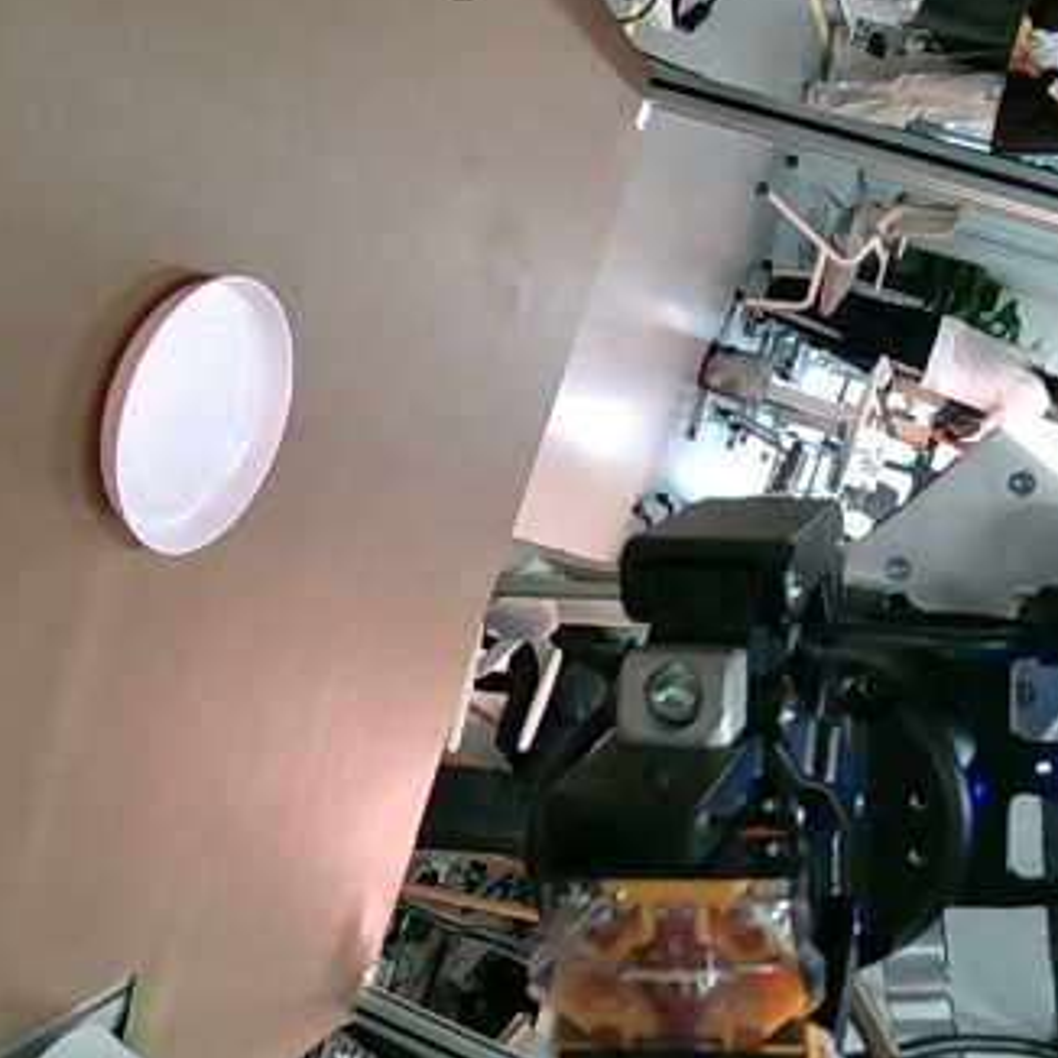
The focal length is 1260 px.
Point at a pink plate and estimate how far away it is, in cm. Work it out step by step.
Position in the image: (196, 410)
Edges: (149, 550), (240, 276)
Apparent span = √((240 - 149)² + (550 - 276)²) = 289 px
Actual span ≈ 18.7 cm
Distance = focal length × actual span / apparent span = 1260 × 18.7 / 289 = 81.5 cm
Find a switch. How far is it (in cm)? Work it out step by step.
Position in the image: (673, 1036)
Edges: (550, 963), (799, 963)
Apparent span = 799 - 550 = 249 px
Actual span ≈ 3.3 cm
Distance = focal length × actual span / apparent span = 1260 × 3.3 / 249 = 16.7 cm
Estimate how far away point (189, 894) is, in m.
1.075
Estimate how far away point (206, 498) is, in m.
0.873
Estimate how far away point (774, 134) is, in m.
1.400
